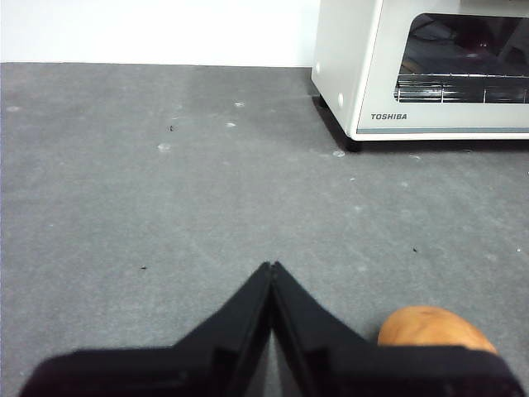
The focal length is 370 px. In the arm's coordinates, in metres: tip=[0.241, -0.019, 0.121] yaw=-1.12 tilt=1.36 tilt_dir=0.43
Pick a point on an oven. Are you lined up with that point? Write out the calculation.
Oven: pixel (430, 69)
Where the gripper would land if lowered vertically: below the image
Error right in the image: about 0.164 m
Error up in the image: about 0.308 m
Image right, in the arm's axes = (cos(yaw), sin(yaw)) = (cos(-1.12), sin(-1.12)) = (0.436, -0.900)
Image up, in the arm's axes = (-sin(yaw), cos(yaw)) = (0.900, 0.436)
Move = error right * image right + error up * image up = 0.164 * (0.436, -0.900) + 0.308 * (0.900, 0.436) = (0.349, -0.013) m
Goal = tip + move = (0.241, -0.019) + (0.349, -0.013) = (0.590, -0.032) m
Length of the move = sqrt(0.349^2 + (-0.013)^2) = 0.349 m
Lined up (within 0.02 m)? 0.349 >= 0.02, so no
